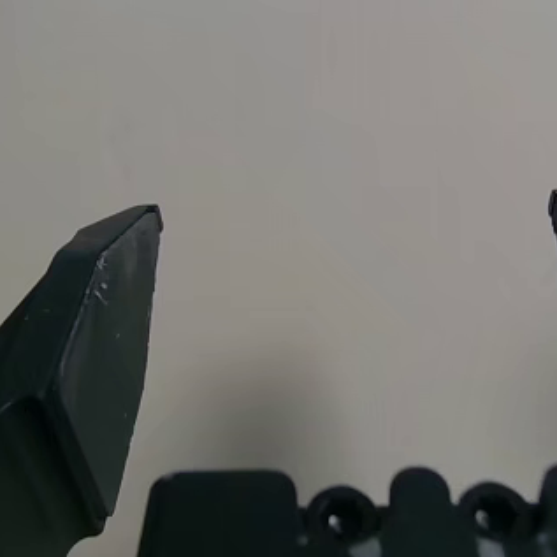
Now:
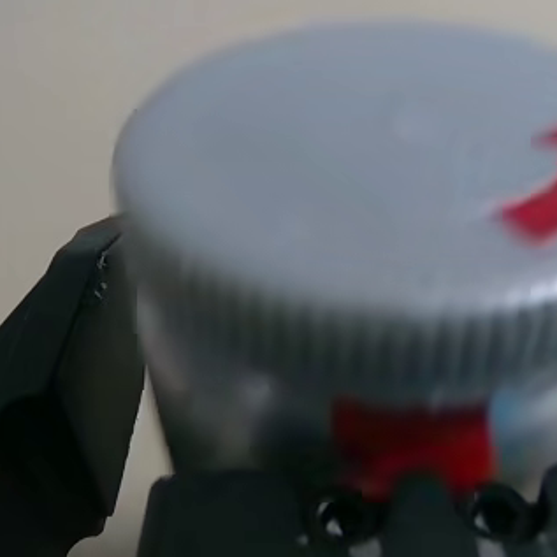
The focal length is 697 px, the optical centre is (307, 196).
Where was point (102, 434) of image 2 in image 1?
on the gripper
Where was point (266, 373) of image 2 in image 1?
out of view
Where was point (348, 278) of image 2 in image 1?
out of view
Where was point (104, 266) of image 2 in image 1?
on the gripper
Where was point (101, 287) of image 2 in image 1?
on the gripper
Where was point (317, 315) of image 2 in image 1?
out of view
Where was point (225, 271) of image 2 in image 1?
out of view
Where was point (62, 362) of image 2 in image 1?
on the gripper
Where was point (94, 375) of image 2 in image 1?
on the gripper
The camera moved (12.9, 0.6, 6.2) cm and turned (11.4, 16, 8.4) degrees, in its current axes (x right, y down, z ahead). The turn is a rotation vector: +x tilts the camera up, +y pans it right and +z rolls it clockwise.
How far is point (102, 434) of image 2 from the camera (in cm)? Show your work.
Same point in image 1: it moves with the camera, so can't triangulate
Depth ≈ 9.1 cm
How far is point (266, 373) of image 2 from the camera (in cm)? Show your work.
Same point in image 1: out of view, so can't triangulate
Depth ≈ 7.1 cm
